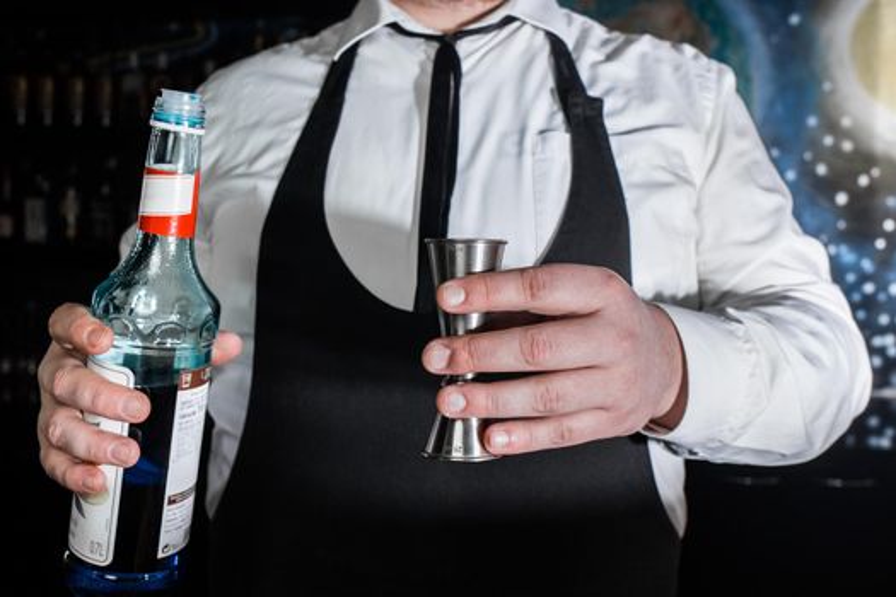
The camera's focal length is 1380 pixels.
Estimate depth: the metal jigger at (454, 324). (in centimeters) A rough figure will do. 71 centimeters.
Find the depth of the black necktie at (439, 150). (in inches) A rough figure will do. 38 inches.
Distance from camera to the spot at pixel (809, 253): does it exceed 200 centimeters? No.
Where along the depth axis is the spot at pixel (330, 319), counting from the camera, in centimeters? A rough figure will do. 94 centimeters.
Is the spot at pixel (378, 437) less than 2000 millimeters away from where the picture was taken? Yes.
